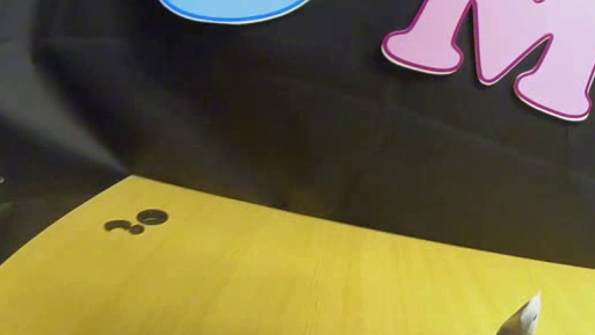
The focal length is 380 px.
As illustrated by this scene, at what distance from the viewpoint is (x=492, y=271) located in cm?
55.2

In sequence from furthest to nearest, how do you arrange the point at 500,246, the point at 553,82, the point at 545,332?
the point at 500,246 > the point at 553,82 > the point at 545,332

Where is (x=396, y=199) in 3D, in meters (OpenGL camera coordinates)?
(0.169, -0.063, -0.620)

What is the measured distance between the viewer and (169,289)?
414mm

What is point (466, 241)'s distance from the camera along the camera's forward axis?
62.2 centimetres

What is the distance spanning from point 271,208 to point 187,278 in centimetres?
27.4

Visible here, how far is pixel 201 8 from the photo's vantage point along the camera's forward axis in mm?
526

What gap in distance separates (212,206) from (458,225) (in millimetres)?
445

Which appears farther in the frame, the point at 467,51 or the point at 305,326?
the point at 467,51

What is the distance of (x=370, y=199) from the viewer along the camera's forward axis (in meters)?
0.63

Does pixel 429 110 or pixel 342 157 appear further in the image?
pixel 342 157

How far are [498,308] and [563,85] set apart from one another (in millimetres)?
418

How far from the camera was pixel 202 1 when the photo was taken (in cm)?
52.2

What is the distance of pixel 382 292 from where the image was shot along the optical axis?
466 mm

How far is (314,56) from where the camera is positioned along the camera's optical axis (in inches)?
21.42

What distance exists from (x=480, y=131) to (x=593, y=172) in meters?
0.24

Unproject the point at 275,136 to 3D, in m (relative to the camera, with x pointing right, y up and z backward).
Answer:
(-0.038, 0.058, -0.616)

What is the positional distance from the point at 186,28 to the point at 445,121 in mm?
460

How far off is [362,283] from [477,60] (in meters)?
0.41

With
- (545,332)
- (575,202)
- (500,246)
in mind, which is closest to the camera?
(545,332)

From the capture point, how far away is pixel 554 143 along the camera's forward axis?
1.662ft

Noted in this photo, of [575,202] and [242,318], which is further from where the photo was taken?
[575,202]

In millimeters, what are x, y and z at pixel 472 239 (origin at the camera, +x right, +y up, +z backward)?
(320, -150, -619)
